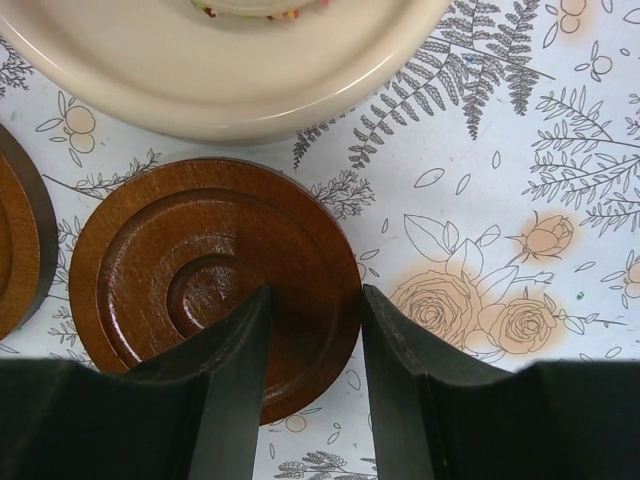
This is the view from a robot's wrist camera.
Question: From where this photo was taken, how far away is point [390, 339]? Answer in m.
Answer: 0.092 meters

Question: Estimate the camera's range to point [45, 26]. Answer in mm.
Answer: 119 millimeters

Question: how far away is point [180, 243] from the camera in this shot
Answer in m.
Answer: 0.141 meters

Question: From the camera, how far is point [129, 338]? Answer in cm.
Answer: 14.7 centimeters

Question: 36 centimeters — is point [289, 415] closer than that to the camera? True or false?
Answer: true

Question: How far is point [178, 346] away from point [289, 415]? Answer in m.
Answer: 0.086 meters

